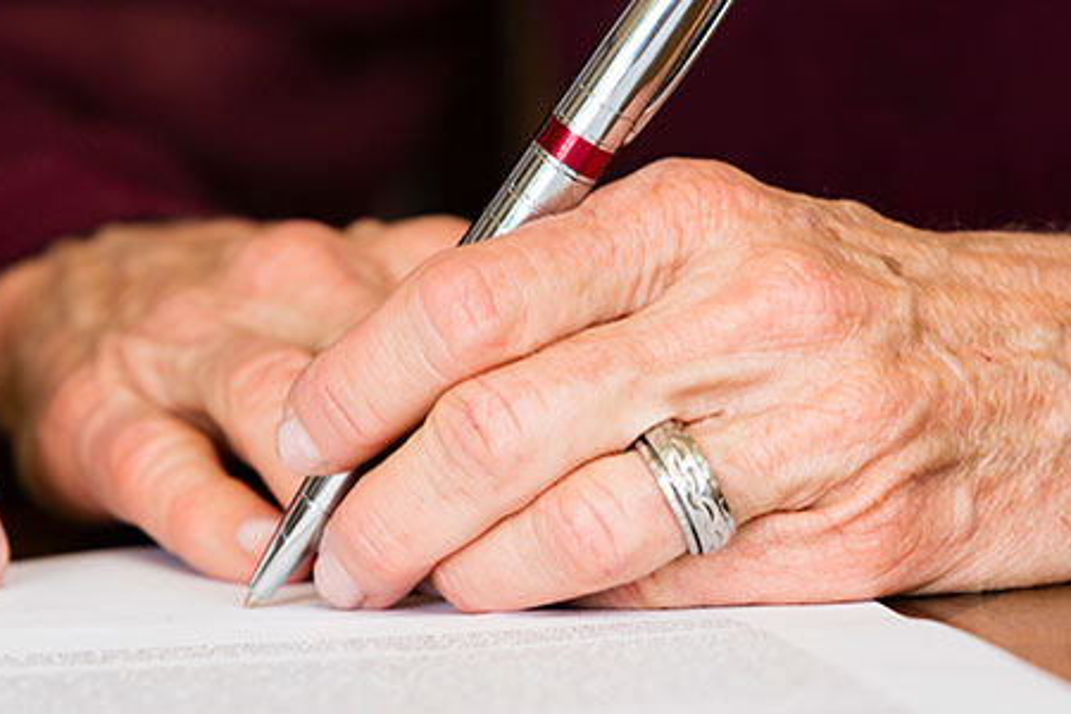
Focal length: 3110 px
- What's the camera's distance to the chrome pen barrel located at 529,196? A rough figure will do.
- Approximately 453 millimeters
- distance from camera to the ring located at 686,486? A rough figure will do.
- Approximately 435 millimeters
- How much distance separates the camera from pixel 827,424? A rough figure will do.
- Approximately 440 millimeters
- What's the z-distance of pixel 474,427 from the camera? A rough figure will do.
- Approximately 433 millimeters
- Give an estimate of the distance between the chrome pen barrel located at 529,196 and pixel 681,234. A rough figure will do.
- Approximately 25 millimeters
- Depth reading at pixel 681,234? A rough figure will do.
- Approximately 441 millimeters
